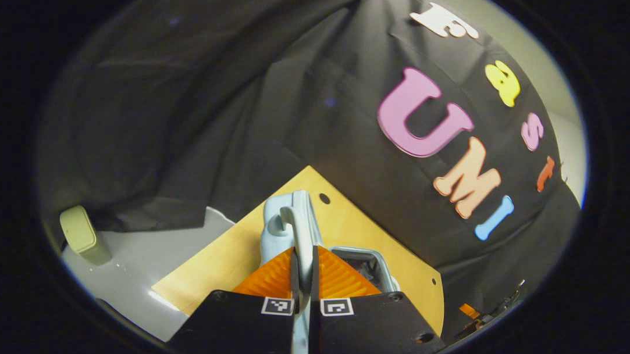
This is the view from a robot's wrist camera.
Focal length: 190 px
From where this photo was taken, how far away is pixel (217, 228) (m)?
It's roughly 0.963 m from the lens.
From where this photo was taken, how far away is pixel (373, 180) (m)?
It's roughly 0.719 m from the lens.
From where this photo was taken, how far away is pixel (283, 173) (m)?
It's roughly 0.848 m from the lens.
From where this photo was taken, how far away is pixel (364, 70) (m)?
It's roughly 0.550 m from the lens.
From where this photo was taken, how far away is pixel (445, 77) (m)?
It's roughly 0.451 m from the lens.
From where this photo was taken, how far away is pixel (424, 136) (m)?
It's roughly 0.578 m from the lens.
